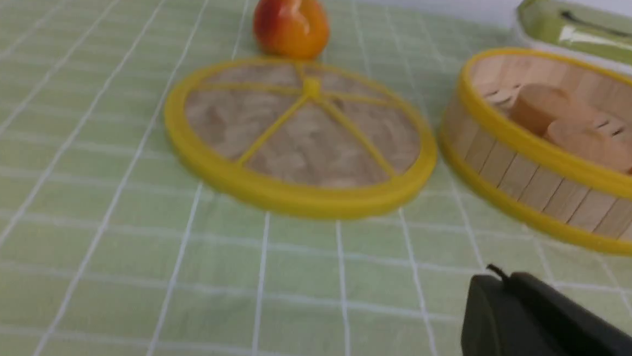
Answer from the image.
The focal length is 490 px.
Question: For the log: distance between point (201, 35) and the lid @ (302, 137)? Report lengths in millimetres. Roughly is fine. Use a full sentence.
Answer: From point (201, 35) to the lid @ (302, 137) it is 230 mm.

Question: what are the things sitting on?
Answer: a green surface with white grid lines

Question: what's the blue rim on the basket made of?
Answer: the rim is yellow, not blue

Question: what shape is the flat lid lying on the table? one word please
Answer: round

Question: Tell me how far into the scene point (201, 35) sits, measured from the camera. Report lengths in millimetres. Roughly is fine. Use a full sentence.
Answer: Point (201, 35) sits 518 mm from the camera.

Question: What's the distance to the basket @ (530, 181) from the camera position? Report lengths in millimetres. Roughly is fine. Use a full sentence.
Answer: The basket @ (530, 181) is at a depth of 355 mm.

